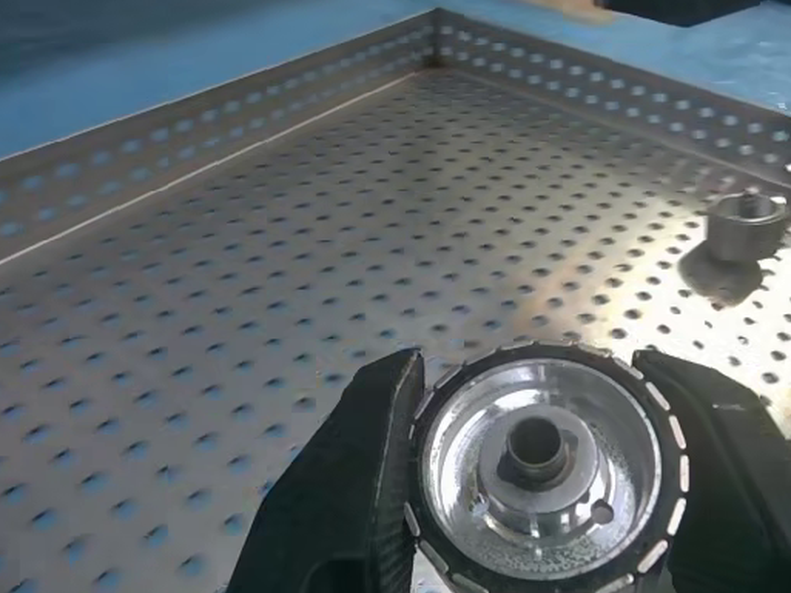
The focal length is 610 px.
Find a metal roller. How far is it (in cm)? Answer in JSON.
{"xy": [537, 479], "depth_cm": 7.5}
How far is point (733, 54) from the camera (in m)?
0.523
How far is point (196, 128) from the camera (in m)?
0.315
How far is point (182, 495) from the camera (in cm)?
18.0
